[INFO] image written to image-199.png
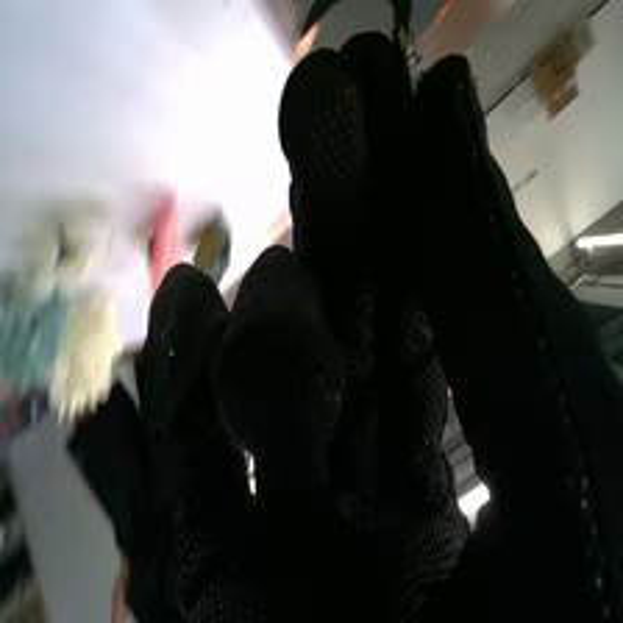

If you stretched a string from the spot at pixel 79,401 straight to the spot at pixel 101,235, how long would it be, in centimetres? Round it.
10

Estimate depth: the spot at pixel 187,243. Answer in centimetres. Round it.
29

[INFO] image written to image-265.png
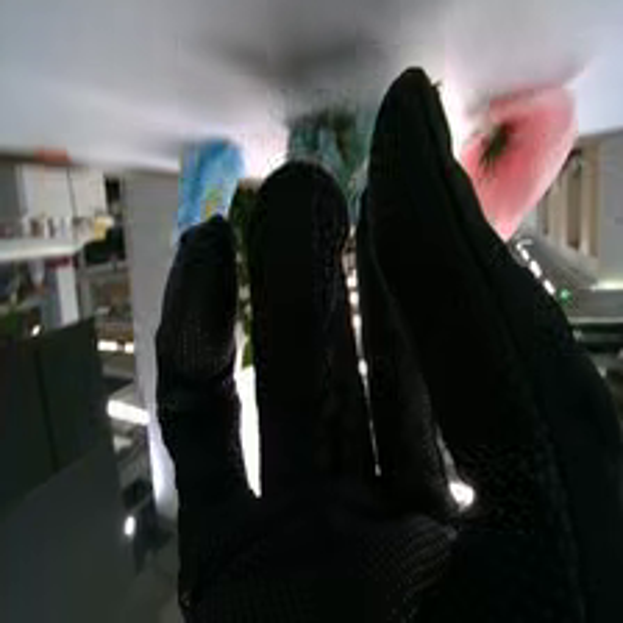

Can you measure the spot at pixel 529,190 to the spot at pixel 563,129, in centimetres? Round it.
2

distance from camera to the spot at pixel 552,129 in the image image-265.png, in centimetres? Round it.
14

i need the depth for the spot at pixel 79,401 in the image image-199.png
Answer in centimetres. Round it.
26

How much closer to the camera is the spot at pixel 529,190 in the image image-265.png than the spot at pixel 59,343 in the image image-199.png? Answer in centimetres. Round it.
6

